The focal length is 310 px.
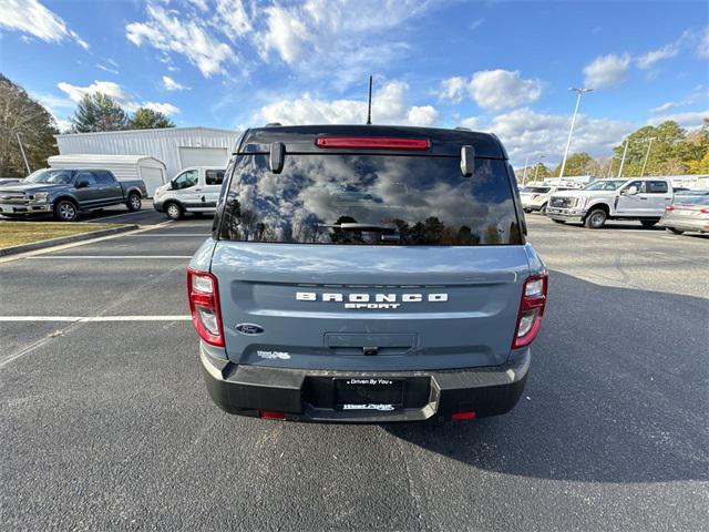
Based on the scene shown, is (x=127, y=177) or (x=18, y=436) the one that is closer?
(x=18, y=436)

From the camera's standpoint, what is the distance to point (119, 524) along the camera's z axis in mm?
1597

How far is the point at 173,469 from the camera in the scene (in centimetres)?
190

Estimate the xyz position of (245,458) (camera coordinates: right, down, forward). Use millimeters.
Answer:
(-713, 1256, 1997)

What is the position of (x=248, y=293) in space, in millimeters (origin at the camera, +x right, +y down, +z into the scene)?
(-573, 147, 1654)

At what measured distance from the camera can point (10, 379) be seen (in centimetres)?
273

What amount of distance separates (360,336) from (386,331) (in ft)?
0.47

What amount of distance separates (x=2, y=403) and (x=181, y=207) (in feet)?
39.3

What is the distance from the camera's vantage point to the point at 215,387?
69.3 inches

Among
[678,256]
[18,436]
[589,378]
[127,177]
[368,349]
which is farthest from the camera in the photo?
[127,177]

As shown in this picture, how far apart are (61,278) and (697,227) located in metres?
17.3

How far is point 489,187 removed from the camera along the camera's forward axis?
71.9 inches

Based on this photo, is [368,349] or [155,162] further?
[155,162]

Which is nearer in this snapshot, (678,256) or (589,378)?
(589,378)

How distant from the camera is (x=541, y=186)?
20812 millimetres

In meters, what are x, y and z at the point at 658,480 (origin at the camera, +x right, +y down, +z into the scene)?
(1.88, 1.33, 1.89)

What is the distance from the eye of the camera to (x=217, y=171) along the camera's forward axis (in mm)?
12883

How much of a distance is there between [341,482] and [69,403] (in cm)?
229

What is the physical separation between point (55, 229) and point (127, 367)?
958 centimetres

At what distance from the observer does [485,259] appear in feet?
5.53

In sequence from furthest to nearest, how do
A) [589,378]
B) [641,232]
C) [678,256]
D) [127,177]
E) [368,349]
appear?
[127,177] → [641,232] → [678,256] → [589,378] → [368,349]

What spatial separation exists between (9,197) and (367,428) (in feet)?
48.2

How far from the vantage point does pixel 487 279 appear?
1651mm
